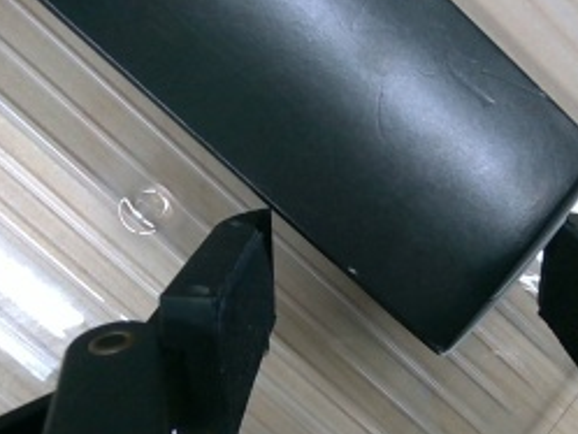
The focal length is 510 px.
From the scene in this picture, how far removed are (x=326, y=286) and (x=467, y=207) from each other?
0.196 ft

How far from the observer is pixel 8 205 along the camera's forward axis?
0.142 meters

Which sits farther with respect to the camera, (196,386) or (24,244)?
(24,244)

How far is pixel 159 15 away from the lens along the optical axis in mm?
98

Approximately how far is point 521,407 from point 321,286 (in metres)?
0.070

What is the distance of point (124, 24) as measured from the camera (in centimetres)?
9.9

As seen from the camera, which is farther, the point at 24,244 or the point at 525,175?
the point at 24,244

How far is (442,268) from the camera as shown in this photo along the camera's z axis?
0.092m

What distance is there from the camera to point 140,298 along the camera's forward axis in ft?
0.463

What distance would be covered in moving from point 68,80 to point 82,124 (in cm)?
1.2

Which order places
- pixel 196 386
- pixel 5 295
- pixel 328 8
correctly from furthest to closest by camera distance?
pixel 5 295
pixel 328 8
pixel 196 386

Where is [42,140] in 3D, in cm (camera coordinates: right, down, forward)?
(-6.4, -2.0, 14.3)

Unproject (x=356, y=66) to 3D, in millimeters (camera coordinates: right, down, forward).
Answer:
(13, -28, 93)

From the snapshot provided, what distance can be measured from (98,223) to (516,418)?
13.0 centimetres

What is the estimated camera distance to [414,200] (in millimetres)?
92

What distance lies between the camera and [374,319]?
14.2 cm

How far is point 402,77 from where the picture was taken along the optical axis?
92 mm
